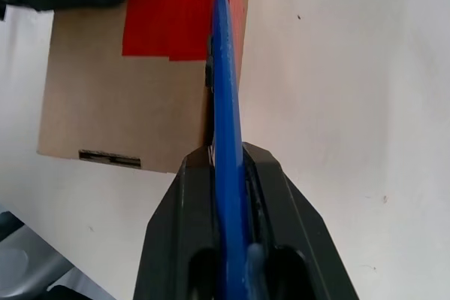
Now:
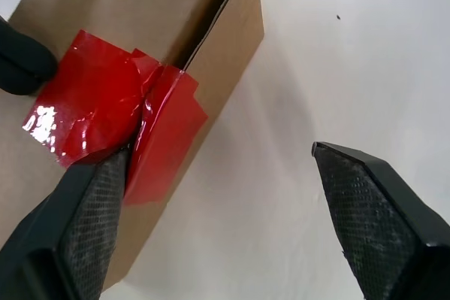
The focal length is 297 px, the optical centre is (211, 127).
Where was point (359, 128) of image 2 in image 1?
[315, 117]
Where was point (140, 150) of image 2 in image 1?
moved
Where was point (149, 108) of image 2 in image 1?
moved
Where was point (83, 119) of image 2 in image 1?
moved
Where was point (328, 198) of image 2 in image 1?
on the gripper
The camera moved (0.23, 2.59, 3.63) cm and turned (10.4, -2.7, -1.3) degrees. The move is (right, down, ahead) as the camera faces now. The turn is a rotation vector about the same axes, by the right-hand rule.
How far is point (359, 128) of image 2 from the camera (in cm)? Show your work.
Same point in image 1: (315, 117)
Lens distortion: small
Without the rotation = (315, 117) rotated by (-10.4, 2.7, 1.3) degrees = (332, 174)
Shift in y = 174 - 128 = 46 px
Pixels from centre = 174 - 127 = 47 px
Depth = (focal length * move down - pixels from centre * move ahead) / shift = (297 * 2.59 - 47 * 3.63) / 46 = (769.23 - 170.61) / 46 = 598.62 / 46 = 13.0 cm
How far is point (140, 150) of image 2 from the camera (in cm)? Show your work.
Same point in image 1: it moved, so can't triangulate
Depth by eye ≈ 10.0 cm
